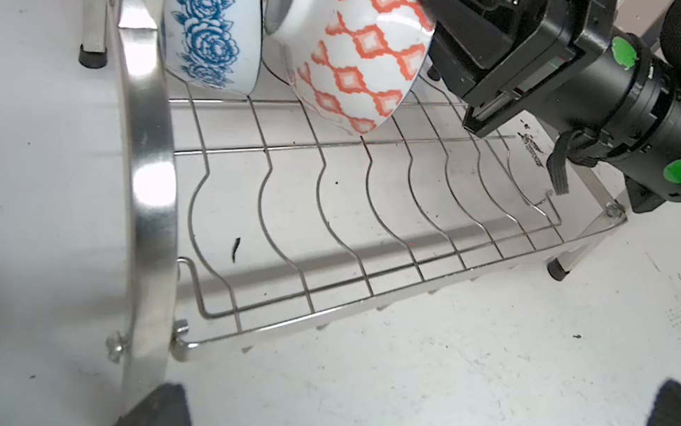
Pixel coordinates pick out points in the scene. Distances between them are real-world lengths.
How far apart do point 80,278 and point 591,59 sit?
0.259 metres

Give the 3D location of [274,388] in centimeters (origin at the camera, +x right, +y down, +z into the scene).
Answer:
(-3.0, 8.1, 26.7)

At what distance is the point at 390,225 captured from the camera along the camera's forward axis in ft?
1.159

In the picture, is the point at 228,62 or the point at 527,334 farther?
the point at 527,334

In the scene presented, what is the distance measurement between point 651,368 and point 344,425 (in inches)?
10.38

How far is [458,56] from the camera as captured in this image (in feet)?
0.704

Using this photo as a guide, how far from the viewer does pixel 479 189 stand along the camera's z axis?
0.413 metres

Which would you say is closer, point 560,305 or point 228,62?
point 228,62

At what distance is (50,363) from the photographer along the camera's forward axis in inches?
9.56

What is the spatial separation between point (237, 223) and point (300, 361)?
8.8 centimetres

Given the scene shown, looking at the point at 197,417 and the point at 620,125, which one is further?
the point at 197,417

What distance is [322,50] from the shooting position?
8.60 inches

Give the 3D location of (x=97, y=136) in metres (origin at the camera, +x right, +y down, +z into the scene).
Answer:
(-0.145, -0.047, 0.314)

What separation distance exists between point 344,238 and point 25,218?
6.80 inches

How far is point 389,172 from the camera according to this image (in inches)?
15.11

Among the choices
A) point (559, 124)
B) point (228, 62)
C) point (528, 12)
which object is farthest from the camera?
point (228, 62)

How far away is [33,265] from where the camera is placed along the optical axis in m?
0.262

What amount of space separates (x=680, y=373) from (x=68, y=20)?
535mm

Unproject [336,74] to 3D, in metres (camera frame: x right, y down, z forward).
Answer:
(-0.001, -0.062, 0.221)

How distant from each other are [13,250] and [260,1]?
0.164 meters

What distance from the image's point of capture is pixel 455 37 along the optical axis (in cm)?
20.5

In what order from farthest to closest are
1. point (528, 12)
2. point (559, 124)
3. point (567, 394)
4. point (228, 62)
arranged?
point (567, 394) > point (228, 62) > point (559, 124) > point (528, 12)

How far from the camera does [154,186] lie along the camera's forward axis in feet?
0.462
